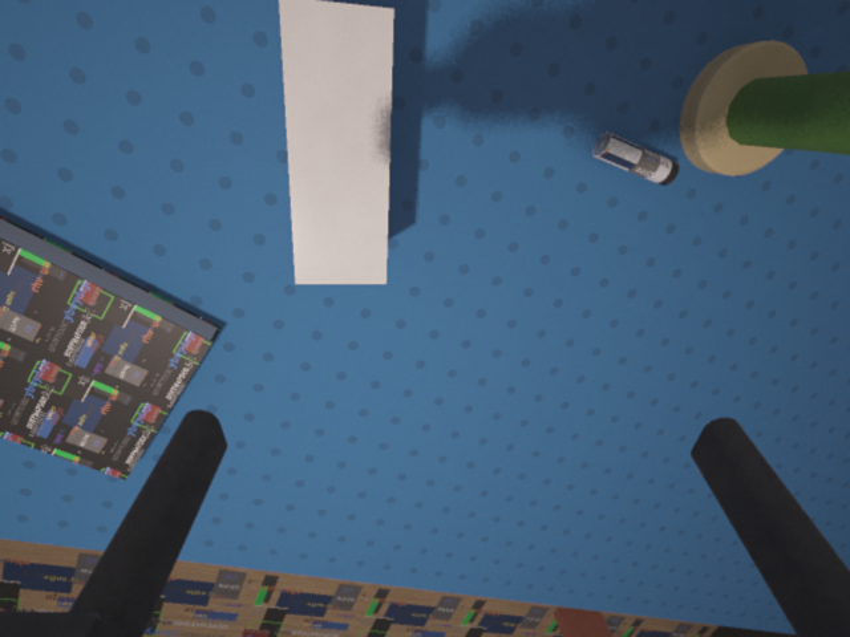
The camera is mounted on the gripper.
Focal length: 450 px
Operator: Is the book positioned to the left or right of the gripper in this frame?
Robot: Left.
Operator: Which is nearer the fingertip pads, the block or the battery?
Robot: The block.
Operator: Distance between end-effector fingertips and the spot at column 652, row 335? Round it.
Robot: 38 cm.
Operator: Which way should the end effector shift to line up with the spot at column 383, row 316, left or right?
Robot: Left.
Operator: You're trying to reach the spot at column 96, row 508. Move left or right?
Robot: Left.
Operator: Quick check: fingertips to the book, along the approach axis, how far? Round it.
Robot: 17 cm.
